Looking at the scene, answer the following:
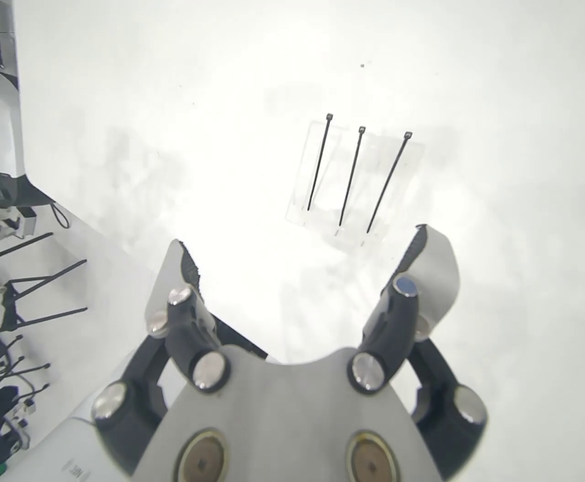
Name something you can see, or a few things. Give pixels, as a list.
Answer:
- clear sheet (369, 182)

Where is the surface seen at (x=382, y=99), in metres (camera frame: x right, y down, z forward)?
(0.078, -0.119, 0.185)

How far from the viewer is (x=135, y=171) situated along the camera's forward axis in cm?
31.0

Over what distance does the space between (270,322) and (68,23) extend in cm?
52.2

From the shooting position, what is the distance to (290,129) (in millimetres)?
218

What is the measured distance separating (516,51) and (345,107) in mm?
123

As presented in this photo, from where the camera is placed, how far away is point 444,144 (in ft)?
0.58

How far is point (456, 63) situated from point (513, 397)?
0.32 meters

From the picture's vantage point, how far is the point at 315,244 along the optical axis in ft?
0.78

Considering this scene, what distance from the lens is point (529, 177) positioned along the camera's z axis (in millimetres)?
163

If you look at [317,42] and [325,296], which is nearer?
[317,42]

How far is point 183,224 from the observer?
30.0 centimetres

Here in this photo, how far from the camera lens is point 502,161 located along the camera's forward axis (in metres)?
0.17

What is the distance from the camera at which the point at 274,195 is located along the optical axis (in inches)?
9.52

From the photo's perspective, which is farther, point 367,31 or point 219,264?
point 219,264

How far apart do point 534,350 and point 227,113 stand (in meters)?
0.40

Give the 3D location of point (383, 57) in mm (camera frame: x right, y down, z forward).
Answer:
(76, -151, 177)

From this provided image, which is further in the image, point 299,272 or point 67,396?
point 67,396
